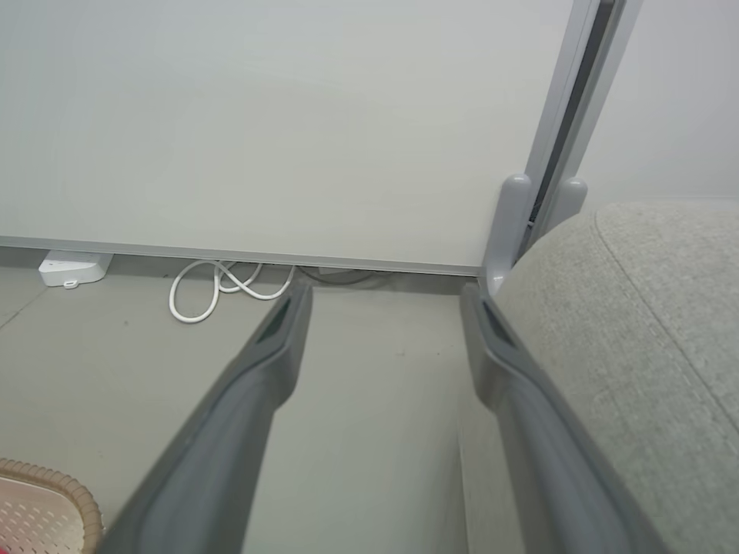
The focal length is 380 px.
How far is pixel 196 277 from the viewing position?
684 mm

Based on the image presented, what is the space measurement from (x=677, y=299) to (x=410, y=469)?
36.0cm

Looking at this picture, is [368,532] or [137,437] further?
[137,437]

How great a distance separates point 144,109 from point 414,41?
349mm

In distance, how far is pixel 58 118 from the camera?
496mm

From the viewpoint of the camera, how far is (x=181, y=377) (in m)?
0.519

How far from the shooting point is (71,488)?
25.8 centimetres

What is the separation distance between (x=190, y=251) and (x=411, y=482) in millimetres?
476

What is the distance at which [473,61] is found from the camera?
42.8 centimetres

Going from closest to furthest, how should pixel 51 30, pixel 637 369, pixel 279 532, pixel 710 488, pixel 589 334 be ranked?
1. pixel 710 488
2. pixel 637 369
3. pixel 589 334
4. pixel 279 532
5. pixel 51 30

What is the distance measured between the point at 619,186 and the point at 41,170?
0.827m

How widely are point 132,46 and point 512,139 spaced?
0.476 metres

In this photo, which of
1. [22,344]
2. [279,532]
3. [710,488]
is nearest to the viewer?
[710,488]

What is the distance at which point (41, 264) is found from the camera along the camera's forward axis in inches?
25.48

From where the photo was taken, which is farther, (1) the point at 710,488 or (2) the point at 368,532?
(2) the point at 368,532

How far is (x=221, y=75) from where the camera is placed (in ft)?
1.489

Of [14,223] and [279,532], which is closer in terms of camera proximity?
[279,532]

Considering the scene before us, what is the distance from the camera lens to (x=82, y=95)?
0.477 metres

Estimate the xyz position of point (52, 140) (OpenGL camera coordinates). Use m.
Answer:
(-0.433, 0.187, -0.516)

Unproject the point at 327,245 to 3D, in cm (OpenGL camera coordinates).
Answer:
(-6.7, 5.0, -60.0)

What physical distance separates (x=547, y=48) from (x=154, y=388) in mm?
643

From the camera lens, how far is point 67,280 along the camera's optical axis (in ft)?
2.132

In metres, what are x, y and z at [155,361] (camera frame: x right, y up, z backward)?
(-0.300, -0.118, -0.538)
